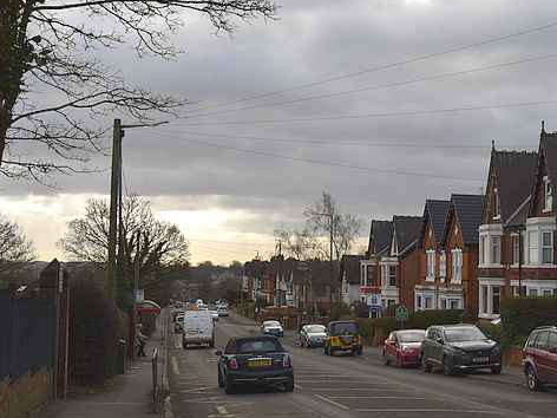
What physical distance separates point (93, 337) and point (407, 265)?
165ft

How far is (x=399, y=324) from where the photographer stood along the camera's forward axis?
5536 centimetres

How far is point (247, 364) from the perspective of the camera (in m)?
23.8

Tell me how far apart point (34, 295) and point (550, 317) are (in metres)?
21.7

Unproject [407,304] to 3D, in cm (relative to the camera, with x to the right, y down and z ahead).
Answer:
(995, 731, 7155)

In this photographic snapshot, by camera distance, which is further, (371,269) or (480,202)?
(371,269)

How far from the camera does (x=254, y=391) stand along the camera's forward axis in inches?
977

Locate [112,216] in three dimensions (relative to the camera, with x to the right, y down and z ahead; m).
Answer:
(-4.90, 0.23, 27.58)

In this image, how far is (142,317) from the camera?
222ft

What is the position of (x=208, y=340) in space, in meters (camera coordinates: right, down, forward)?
(-4.57, 8.56, 60.60)

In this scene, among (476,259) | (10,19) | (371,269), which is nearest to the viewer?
(10,19)

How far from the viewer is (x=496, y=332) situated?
37.1 m

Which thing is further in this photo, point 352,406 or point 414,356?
point 414,356

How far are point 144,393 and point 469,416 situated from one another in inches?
375

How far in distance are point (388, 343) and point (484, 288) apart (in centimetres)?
1636

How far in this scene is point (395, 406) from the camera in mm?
19032

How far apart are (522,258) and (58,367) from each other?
1278 inches

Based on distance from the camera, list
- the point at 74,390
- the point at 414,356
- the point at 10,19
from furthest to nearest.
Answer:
1. the point at 414,356
2. the point at 74,390
3. the point at 10,19

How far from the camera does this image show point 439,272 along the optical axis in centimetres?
6181

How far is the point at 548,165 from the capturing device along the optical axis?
148 feet

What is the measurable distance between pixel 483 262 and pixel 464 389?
29279 mm

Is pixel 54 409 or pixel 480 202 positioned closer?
pixel 54 409

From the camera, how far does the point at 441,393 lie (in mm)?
22358
